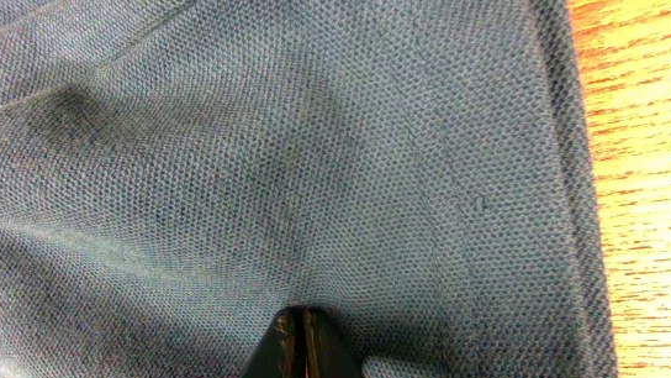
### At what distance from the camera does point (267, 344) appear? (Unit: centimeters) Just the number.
7

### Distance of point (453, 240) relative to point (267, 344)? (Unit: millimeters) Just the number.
41

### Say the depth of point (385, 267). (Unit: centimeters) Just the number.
8

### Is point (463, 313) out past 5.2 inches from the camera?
No

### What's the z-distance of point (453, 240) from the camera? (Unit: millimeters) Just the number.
82

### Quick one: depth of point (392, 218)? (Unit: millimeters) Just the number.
83

